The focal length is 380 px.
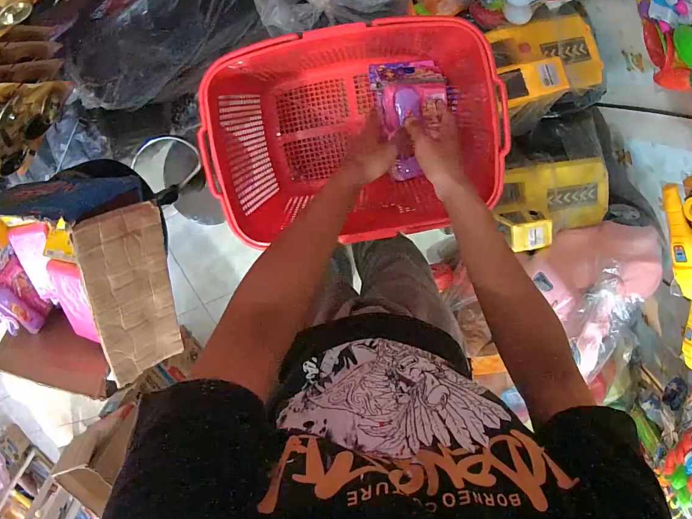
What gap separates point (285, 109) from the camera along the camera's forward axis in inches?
25.90

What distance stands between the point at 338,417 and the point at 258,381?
82mm

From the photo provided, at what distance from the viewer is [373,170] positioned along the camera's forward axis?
1.608 ft

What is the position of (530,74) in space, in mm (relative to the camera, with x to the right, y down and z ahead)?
(398, -412, 684)

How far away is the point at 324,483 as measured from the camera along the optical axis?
0.669ft

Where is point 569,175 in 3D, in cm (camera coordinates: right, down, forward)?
(61.5, -23.8, 89.2)

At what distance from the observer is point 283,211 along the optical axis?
662 mm

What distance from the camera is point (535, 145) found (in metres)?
0.924

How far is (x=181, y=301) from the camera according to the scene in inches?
60.31

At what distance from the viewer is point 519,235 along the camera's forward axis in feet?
2.939

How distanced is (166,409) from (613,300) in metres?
0.833

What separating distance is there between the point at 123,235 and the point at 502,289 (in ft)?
1.619

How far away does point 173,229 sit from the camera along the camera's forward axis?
1408 mm

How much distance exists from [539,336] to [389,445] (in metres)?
0.192

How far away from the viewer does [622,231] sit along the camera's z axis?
91.4cm

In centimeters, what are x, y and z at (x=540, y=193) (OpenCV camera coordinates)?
(53.3, -18.6, 92.7)
